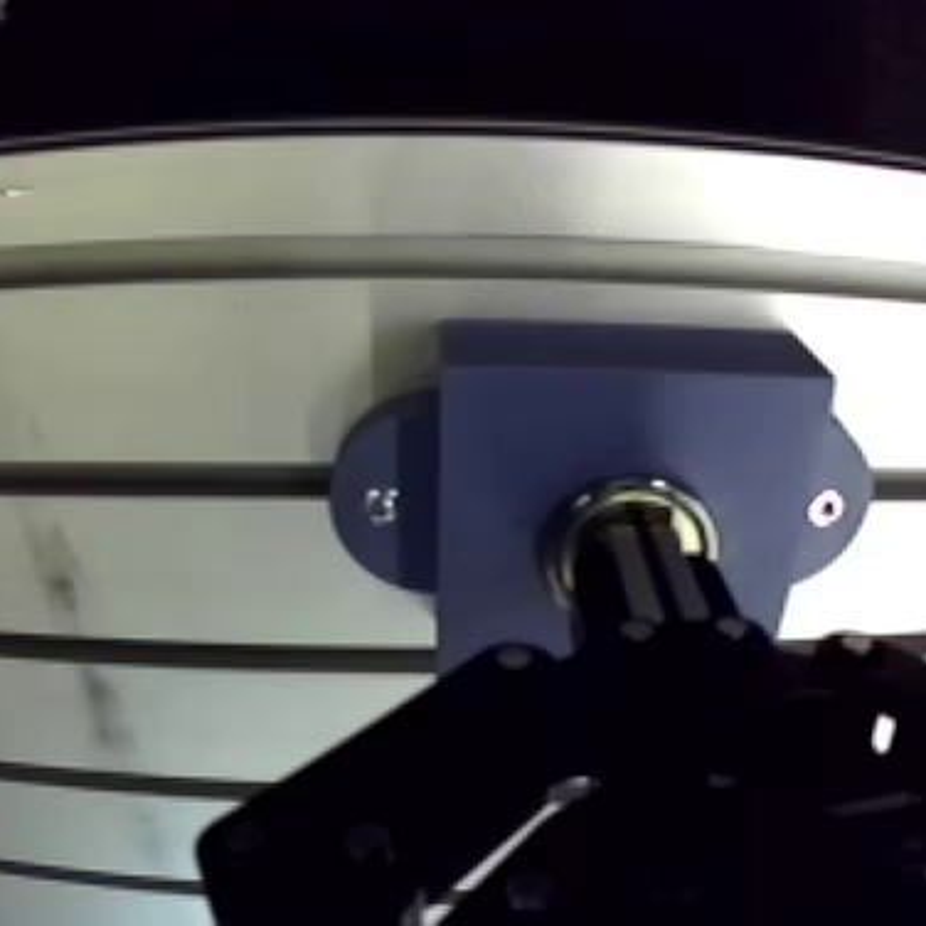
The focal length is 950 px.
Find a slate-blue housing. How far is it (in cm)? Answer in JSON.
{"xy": [518, 444], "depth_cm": 17.3}
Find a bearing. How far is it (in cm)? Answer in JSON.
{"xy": [636, 493], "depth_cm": 17.4}
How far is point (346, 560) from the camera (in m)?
0.213
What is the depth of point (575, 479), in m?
0.176
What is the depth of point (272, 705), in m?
0.234
